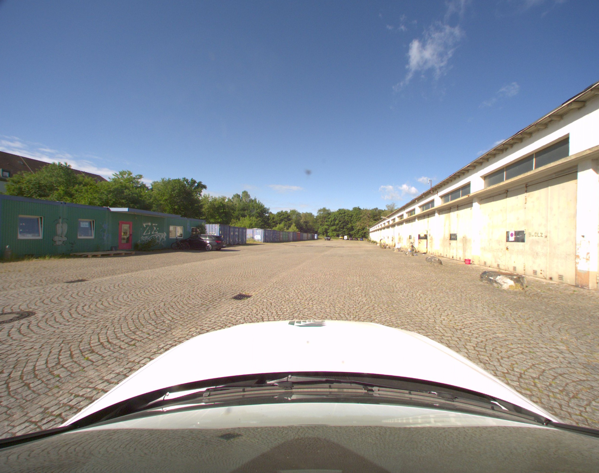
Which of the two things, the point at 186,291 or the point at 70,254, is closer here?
the point at 186,291

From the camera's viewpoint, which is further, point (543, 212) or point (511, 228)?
point (511, 228)

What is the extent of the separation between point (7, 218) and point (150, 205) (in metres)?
31.0

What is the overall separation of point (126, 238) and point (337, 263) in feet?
54.7

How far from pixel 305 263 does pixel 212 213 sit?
187ft

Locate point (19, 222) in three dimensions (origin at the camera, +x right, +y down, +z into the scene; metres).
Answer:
(-13.86, -0.62, 10.92)

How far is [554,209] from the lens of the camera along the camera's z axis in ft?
25.3

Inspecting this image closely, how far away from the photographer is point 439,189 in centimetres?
1778

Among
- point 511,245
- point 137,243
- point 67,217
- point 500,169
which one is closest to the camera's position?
point 511,245

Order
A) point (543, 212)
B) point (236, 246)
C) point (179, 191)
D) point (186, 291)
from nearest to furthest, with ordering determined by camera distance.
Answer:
point (186, 291) < point (543, 212) < point (236, 246) < point (179, 191)

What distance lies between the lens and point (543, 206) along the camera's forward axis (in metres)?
8.18

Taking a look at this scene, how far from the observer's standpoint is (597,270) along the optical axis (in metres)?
6.30

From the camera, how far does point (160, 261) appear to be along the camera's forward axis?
12.5 meters

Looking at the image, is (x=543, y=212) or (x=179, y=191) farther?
(x=179, y=191)

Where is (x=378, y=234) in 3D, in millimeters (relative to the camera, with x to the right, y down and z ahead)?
(21009, -194, 62845)

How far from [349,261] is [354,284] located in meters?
7.30

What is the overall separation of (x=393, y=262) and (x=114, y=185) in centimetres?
4274

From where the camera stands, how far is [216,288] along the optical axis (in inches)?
264

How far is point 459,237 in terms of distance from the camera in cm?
1460

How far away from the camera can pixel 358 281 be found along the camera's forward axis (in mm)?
7642

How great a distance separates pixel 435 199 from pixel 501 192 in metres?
8.47

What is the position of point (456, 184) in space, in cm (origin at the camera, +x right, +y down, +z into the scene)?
(1017, -334, 1495)

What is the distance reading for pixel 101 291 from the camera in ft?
19.3
